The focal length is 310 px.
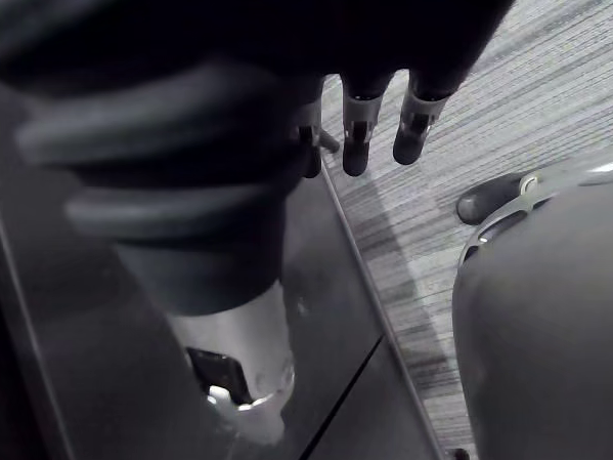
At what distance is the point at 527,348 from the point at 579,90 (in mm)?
542

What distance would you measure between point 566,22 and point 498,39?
9.1 cm

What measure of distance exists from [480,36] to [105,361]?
14.2 cm

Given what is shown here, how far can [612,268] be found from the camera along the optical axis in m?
0.117

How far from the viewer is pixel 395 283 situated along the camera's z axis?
1.974 ft

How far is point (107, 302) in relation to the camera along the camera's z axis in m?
0.116

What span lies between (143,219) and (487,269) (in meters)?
0.169

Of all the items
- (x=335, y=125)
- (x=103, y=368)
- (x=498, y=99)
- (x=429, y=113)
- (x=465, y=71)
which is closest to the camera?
(x=465, y=71)

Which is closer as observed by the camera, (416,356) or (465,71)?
(465,71)

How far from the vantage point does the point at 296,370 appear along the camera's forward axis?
0.199 metres

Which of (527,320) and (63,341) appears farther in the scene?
(527,320)

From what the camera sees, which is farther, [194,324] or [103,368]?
[103,368]

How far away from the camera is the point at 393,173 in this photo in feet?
1.981

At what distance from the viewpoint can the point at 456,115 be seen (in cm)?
55.0

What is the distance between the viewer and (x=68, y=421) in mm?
90

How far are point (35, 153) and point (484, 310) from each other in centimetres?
17.0

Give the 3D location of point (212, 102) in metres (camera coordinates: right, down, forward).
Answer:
(-0.013, -0.018, 0.044)

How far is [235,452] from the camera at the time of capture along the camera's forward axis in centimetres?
13.4

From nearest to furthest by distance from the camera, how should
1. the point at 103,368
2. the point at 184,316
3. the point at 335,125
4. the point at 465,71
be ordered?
1. the point at 184,316
2. the point at 465,71
3. the point at 103,368
4. the point at 335,125

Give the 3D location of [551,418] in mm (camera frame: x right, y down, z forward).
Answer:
(83, 64, 101)

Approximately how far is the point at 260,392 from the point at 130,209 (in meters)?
0.048

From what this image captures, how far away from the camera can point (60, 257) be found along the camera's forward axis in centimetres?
10.9

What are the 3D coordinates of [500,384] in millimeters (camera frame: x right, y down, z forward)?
(79, 63, 122)
